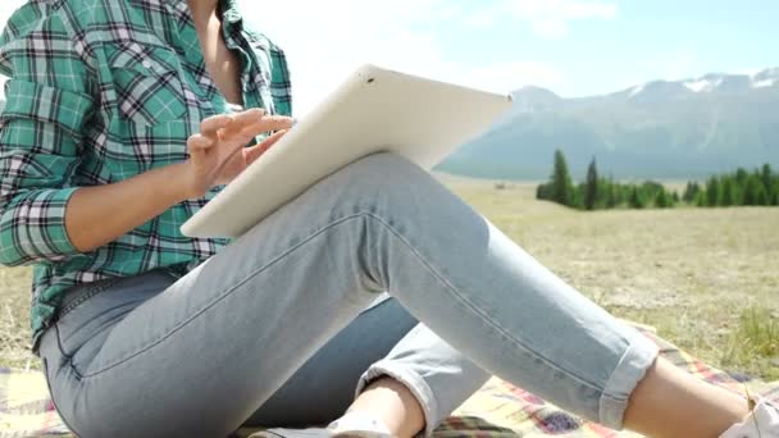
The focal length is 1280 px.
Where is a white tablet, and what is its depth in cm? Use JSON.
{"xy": [351, 140], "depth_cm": 90.4}
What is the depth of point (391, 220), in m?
0.894
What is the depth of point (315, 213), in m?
0.910
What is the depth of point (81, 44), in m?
1.052
